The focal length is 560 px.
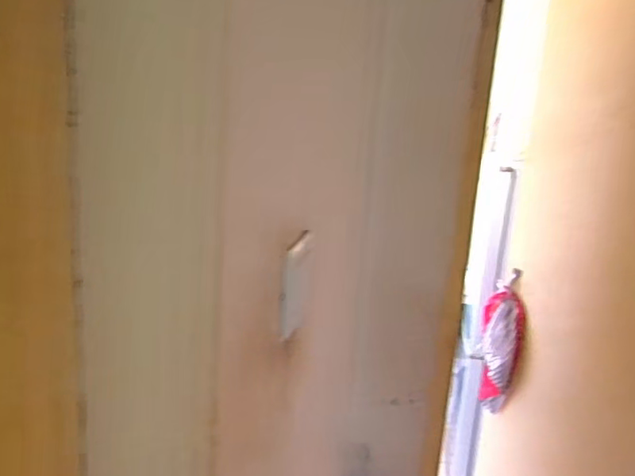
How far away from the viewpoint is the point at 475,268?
227.9 centimetres

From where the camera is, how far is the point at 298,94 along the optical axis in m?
1.295

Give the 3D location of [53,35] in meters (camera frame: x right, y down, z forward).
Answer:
(-0.151, -0.116, 0.319)

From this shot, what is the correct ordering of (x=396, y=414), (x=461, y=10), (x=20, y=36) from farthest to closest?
(x=396, y=414) → (x=461, y=10) → (x=20, y=36)

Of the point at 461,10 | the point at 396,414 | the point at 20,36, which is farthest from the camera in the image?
the point at 396,414

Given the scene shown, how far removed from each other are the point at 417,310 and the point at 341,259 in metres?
0.215

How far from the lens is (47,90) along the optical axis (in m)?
0.321

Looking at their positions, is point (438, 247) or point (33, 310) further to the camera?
point (438, 247)

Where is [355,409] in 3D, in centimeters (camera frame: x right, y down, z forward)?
(8.9, 39.7, 128.8)

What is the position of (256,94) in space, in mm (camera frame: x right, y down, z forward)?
(-144, -342, 1322)

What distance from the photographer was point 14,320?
325 millimetres

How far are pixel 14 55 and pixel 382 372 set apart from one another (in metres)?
1.125

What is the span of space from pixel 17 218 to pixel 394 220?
979mm

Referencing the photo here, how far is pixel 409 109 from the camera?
119.4cm

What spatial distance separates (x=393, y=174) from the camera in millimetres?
1218

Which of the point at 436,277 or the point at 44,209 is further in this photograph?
the point at 436,277

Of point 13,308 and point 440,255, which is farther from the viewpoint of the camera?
point 440,255

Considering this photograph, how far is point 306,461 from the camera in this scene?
4.007ft

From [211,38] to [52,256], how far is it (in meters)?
1.081

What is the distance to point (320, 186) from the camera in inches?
50.37

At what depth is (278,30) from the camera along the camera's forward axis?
1.271 metres

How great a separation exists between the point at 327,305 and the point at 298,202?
252 mm

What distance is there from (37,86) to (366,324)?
3.394ft
